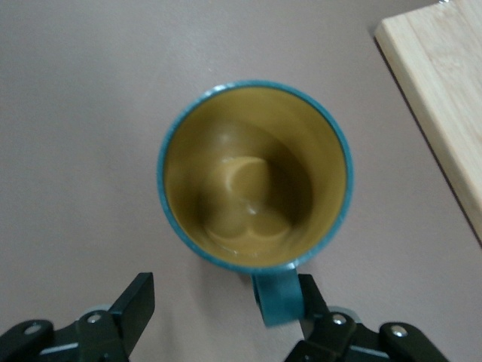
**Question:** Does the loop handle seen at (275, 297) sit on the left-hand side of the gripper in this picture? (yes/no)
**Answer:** no

